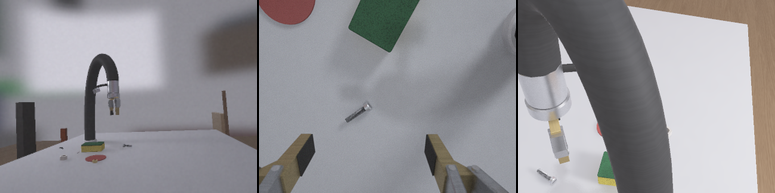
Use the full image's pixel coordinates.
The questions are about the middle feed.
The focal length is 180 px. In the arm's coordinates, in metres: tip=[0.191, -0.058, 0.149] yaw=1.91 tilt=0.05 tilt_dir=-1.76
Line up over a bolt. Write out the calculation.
Bolt: pixel (359, 112)
Going straight down, the gripper lands at: (380, 85)
Error right in the image ≈ -0.038 m
Error up in the image ≈ -0.049 m
Image right, in the arm's axes = (cos(yaw), sin(yaw)) = (cos(1.91), sin(1.91)) = (-0.333, 0.943)
Image up, in the arm's axes = (-sin(yaw), cos(yaw)) = (-0.943, -0.333)
Move = error right * image right + error up * image up = -0.038 * (-0.333, 0.943) + (-0.049) * (-0.943, -0.333) = (0.059, -0.020) m
Target = tip + move = (0.191, -0.058) + (0.059, -0.020) = (0.250, -0.078) m
Length of the move = sqrt(0.059^2 + (-0.020)^2) = 0.062 m
Lined up already (within 0.02 m)? 0.062 >= 0.02, so no
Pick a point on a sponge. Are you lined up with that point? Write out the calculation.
Sponge: pixel (382, 20)
Going straight down, the gripper lands at: (380, 85)
Error right in the image ≈ 0.004 m
Error up in the image ≈ 0.110 m
Image right, in the arm's axes = (cos(yaw), sin(yaw)) = (cos(1.91), sin(1.91)) = (-0.333, 0.943)
Image up, in the arm's axes = (-sin(yaw), cos(yaw)) = (-0.943, -0.333)
Move = error right * image right + error up * image up = 0.004 * (-0.333, 0.943) + 0.110 * (-0.943, -0.333) = (-0.105, -0.033) m
Target = tip + move = (0.191, -0.058) + (-0.105, -0.033) = (0.086, -0.091) m
Length of the move = sqrt((-0.105)^2 + (-0.033)^2) = 0.110 m
Lined up (within 0.02 m)? 0.110 >= 0.02, so no
